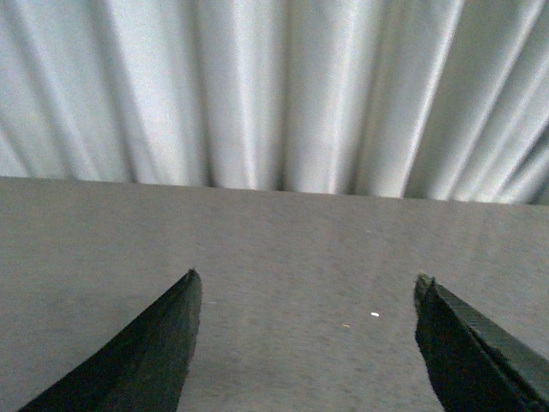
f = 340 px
what depth is point (291,98) at
A rough figure will do. Reply in plain English.
Answer: Looks like 21 inches.
How far away does point (33,244) sit from the point where this was shot? A rough figure will do. Reply in plain English.
Answer: Roughly 19 inches from the viewpoint.
Give me the depth of point (61,102). A rough figure will do. Reply in plain English.
Answer: Looks like 20 inches.
